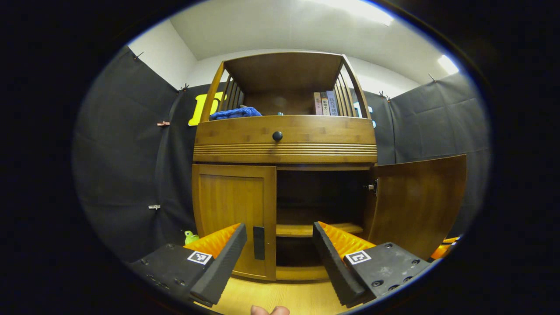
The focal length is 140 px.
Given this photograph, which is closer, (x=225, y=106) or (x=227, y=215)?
(x=227, y=215)

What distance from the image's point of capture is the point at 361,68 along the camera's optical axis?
27.2 centimetres

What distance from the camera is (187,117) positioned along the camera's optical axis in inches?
9.78

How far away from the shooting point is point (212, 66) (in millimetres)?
284

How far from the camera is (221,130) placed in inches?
4.51

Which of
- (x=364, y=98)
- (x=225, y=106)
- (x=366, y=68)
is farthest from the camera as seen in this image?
(x=366, y=68)

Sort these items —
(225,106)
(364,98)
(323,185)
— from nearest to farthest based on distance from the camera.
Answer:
(364,98)
(225,106)
(323,185)

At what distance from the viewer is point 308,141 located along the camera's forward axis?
10.3 centimetres

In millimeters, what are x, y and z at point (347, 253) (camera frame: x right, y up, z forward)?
(40, -64, 58)

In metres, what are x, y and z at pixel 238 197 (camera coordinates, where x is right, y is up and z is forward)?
(-0.033, -0.035, 0.107)

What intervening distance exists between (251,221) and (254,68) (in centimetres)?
21.5

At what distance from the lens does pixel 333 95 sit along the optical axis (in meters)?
0.169

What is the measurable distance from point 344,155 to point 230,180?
93mm

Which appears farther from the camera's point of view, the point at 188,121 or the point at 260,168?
the point at 188,121

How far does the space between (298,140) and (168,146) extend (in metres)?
0.288

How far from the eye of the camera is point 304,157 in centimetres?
10.1

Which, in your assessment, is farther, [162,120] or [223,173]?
[162,120]

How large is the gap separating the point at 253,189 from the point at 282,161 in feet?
0.112

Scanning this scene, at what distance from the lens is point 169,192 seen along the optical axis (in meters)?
0.224

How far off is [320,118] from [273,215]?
95mm

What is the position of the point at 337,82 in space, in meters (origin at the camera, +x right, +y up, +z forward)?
(0.091, 0.137, 0.173)

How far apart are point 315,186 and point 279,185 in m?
0.058

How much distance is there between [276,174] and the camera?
10.5 cm
